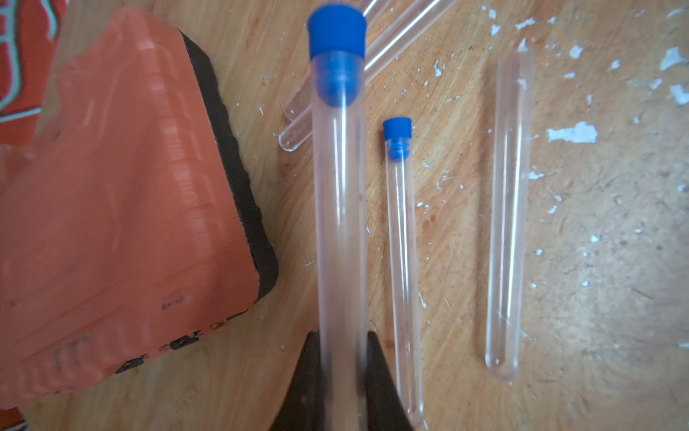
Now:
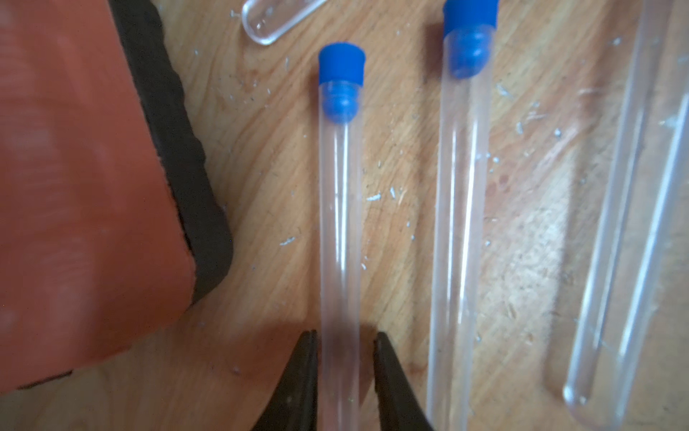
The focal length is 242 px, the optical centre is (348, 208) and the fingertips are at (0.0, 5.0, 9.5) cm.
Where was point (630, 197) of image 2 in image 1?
[507, 222]
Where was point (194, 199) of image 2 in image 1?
[257, 241]
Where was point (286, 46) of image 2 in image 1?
[303, 150]
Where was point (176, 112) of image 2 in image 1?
[245, 190]
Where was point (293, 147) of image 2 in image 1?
[310, 206]
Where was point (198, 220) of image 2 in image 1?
[259, 252]
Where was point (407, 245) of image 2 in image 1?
[379, 262]
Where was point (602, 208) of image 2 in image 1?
[491, 230]
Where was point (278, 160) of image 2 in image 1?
[301, 214]
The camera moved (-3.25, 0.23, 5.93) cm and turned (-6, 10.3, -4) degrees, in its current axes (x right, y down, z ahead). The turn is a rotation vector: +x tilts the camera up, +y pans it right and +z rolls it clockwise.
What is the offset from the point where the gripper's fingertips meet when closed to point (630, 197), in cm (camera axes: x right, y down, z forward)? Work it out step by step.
Same point in image 1: (507, 222)
Lens distortion: small
Corrected for the turn = (507, 222) rotated by (6, -10.3, 4) degrees = (450, 205)
Shift in x = 450 - 630 = -180 px
Pixels from centre = 450 - 348 = 102 px
Depth = (focal length × move right - pixels from centre × move ahead) / shift = (242 × (-3.25) - 102 × 5.93) / (-180) = (-786.5 - 604.86) / (-180) = -1391.36 / (-180) = 7.7 cm
Right of the camera = (x - centre x) × depth / focal length = (630 - 348) × 7.7 / 242 = 9.0 cm
Down from the camera = (y - centre y) × depth / focal length = (197 - 208) × 7.7 / 242 = -0.4 cm
Offset = (right, down, depth) - fingertips = (9.0, -0.4, 7.7) - (0.0, 5.0, 9.5) = (9.0, -5.4, -1.8) cm
Between the fingers? no
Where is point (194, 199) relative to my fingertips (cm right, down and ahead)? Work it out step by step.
Same point in image 1: (257, 241)
Lens distortion: small, but non-square pixels can throw off triangulation
Estimated depth ≈ 8.5 cm
Right of the camera = (x - centre x) × depth / focal length = (194 - 348) × 8.5 / 242 = -5.4 cm
Down from the camera = (y - centre y) × depth / focal length = (199 - 208) × 8.5 / 242 = -0.3 cm
Offset = (right, down, depth) - fingertips = (-5.4, -0.3, 8.5) - (0.0, 5.0, 9.5) = (-5.4, -5.3, -1.0) cm
Between the fingers? no
